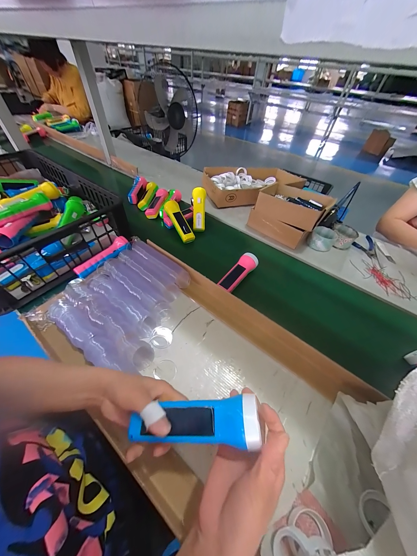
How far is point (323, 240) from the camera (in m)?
0.649
